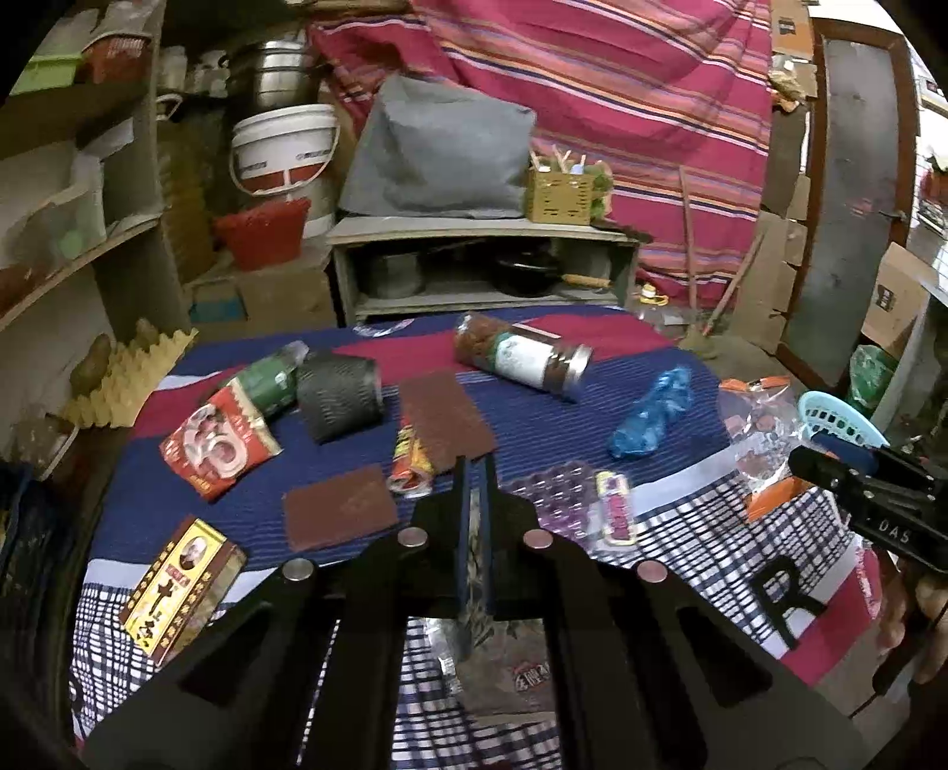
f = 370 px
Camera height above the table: 23 cm
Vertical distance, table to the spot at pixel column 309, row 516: 2 cm
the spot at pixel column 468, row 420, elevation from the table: 4 cm
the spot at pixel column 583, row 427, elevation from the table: 0 cm
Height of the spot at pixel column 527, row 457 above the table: 0 cm
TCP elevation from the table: 13 cm
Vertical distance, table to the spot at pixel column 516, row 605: 16 cm
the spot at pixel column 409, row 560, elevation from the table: 16 cm
